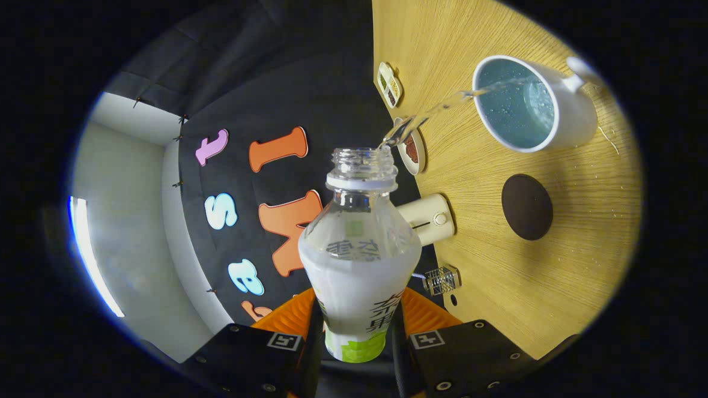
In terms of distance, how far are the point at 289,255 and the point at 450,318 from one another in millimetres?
806

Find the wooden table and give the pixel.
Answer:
(568, 268)

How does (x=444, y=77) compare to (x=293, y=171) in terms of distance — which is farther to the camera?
(x=293, y=171)

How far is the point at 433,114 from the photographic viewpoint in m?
0.378

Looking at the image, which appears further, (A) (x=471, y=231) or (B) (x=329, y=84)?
(B) (x=329, y=84)

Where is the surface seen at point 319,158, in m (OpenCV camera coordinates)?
(-0.142, -0.189, 0.780)

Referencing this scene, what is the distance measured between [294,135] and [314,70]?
1.443 feet

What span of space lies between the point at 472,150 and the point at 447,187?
0.512 feet

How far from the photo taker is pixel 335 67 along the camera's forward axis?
773 millimetres

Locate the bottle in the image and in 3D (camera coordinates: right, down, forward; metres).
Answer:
[359,262], at (0.002, 0.029, 0.074)

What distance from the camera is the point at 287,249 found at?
78.6cm

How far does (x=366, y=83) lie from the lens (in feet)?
2.468

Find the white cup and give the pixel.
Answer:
[559,108]

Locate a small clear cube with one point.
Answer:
(442, 280)

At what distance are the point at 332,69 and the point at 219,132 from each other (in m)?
0.735

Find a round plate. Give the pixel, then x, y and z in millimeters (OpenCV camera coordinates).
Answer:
(414, 150), at (173, -163, 538)

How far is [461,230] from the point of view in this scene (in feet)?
1.369

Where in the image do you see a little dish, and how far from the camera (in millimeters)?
(389, 85), 511 millimeters

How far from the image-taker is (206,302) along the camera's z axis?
3.095ft

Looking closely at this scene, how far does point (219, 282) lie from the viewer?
87.1 cm

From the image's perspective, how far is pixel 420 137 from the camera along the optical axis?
48.5 centimetres

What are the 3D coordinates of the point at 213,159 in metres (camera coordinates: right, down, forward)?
(-0.781, -0.254, 0.873)

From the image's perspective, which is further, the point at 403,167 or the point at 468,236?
the point at 403,167
